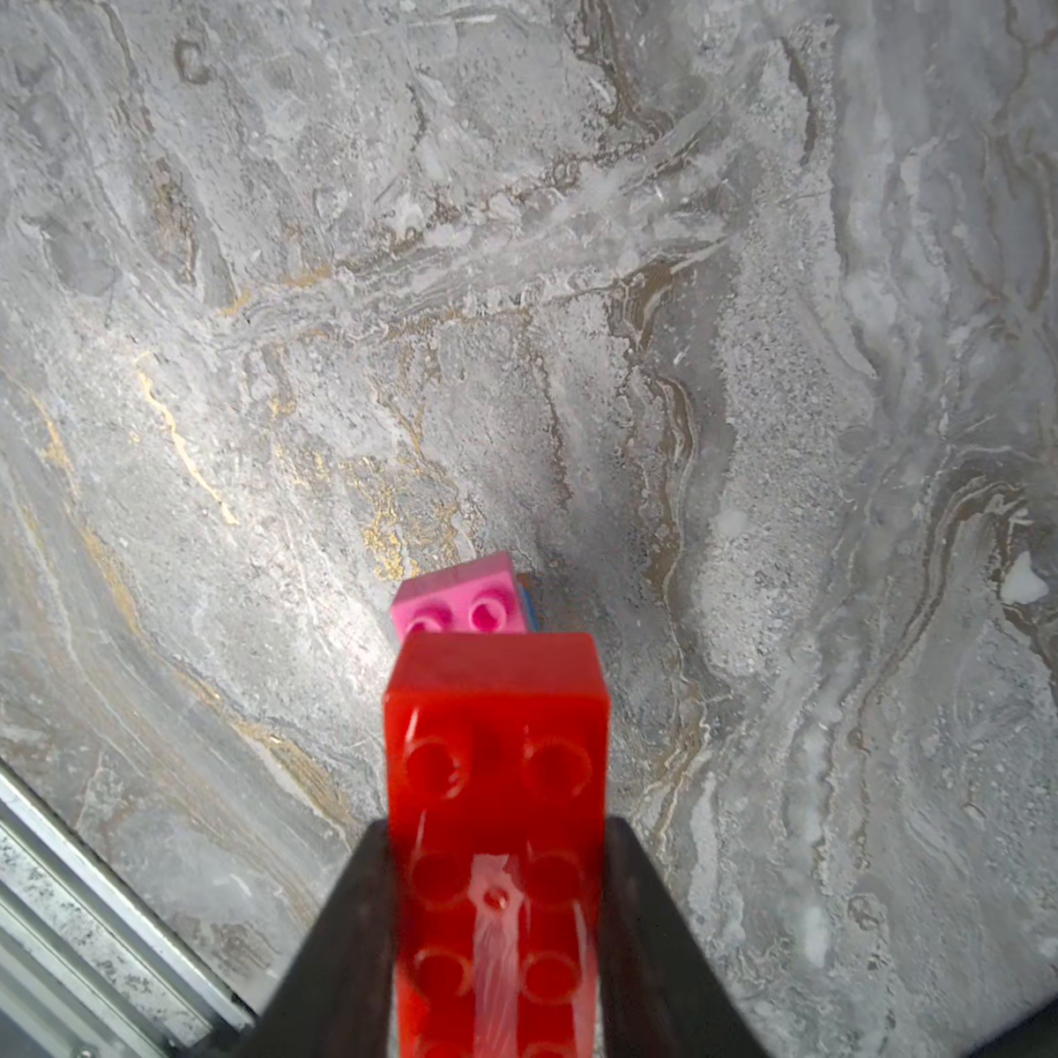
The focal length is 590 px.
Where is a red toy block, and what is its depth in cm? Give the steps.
Pixel: (496, 707)
Endpoints: (391, 845), (602, 845)
Apparent size = 602 − 391 = 211 px
Physical size ≈ 2.9 cm
Depth = focal length × physical size / apparent size = 590 × 2.9 / 211 = 8.1 cm
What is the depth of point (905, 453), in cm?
24.3
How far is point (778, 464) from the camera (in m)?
0.24
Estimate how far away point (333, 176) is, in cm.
21.5
